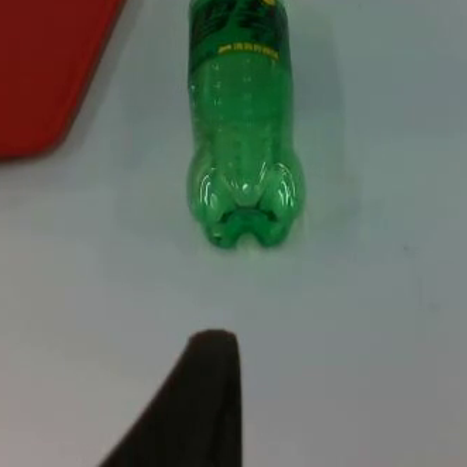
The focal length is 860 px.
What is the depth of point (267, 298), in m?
0.442
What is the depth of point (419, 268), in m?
0.452
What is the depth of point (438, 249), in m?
0.460
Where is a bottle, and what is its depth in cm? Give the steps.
Location: (246, 184)
Opposite edges: (189, 86), (291, 86)
Apparent size = 291 - 189 = 102 px
Real size: about 5.7 cm
Distance from the camera = focal length * real size / apparent size = 860 * 5.7 / 102 = 48.1 cm
